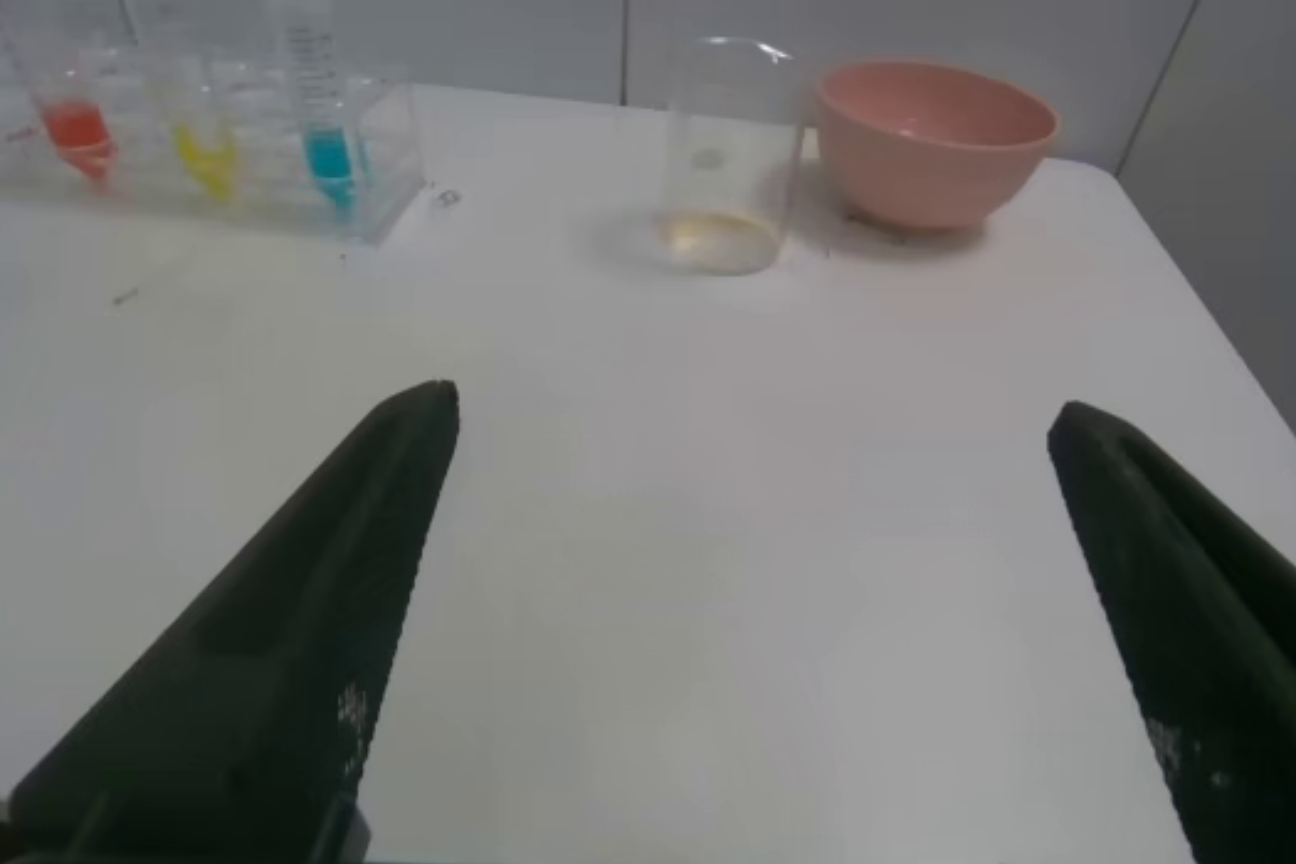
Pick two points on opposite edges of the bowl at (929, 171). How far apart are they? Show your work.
Actual size ~ 12.9 cm
Edges: (820, 146), (1050, 146)
Size in pixels = 1050 - 820 = 230 px
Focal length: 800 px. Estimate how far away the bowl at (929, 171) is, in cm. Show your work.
Depth = focal length * actual size / size in pixels = 800 * 12.9 / 230 = 44.9 cm
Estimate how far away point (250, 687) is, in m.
0.07
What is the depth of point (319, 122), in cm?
41.5
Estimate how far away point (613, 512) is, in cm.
31.8
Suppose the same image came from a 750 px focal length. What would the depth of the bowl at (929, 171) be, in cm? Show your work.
Depth = focal length * actual size / size in pixels = 750 * 12.9 / 230 = 42.1 cm
